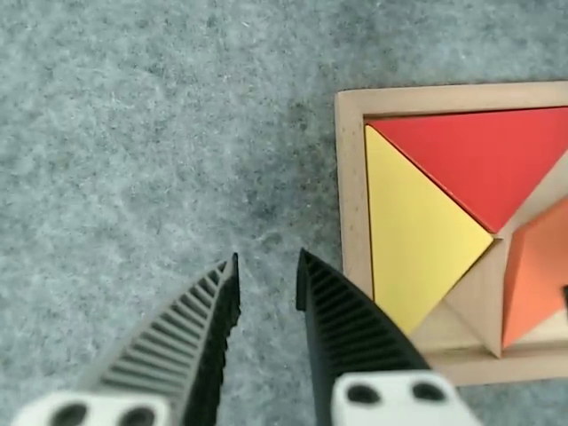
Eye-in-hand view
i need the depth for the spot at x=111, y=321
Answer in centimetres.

16.5

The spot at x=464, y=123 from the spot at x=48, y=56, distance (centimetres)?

17.2

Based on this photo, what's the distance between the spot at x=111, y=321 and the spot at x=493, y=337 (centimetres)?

15.8

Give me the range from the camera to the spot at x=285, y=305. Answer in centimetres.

16.8

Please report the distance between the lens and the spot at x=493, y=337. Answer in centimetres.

16.8

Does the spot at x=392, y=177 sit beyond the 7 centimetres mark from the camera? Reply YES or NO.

YES

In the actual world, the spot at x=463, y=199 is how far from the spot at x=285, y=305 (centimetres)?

8.4

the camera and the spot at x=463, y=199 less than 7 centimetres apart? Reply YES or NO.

NO

